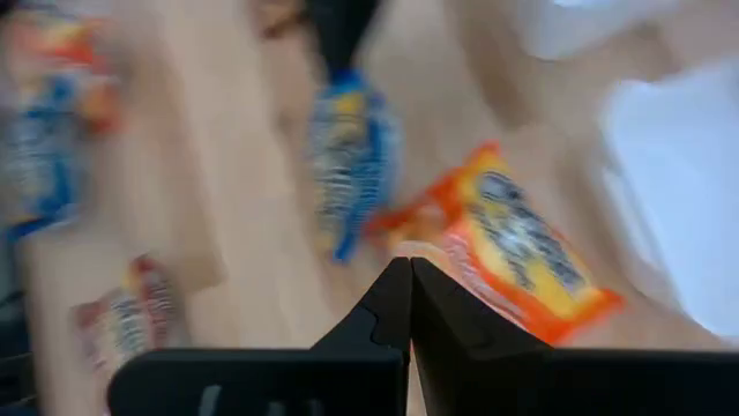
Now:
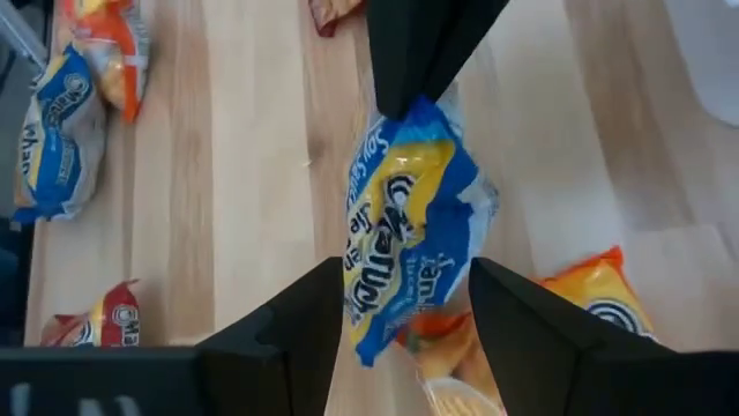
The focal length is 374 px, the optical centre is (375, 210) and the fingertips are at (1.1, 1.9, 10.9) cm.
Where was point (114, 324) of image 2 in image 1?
[146, 284]
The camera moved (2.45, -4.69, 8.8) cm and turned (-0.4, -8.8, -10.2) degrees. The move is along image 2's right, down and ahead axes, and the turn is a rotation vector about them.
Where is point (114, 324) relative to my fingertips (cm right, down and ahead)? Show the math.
In image 1: (146, 284)
Lens distortion: small
With the camera's turn undone = (146, 284) rotated by (0.4, 8.8, 10.2) degrees = (210, 242)
Parallax in x = 210 − 114 = 96 px
Pixels from centre = 210 − 375 = -165 px
Depth = (focal length × move right − pixels from centre × move ahead) / parallax = (374 × 2.45 − (-165) × 8.8) / 96 = (916.3 − (-1452)) / 96 = 2368.3 / 96 = 24.7 cm
Right of the camera ≈ -17.4 cm
Down from the camera ≈ 7.6 cm
From the fingertips = (right, down, depth) − fingertips = (-17.4, 7.6, 24.7) − (1.1, 1.9, 10.9) = (-18.5, 5.7, 13.8) cm
Between the fingers? no
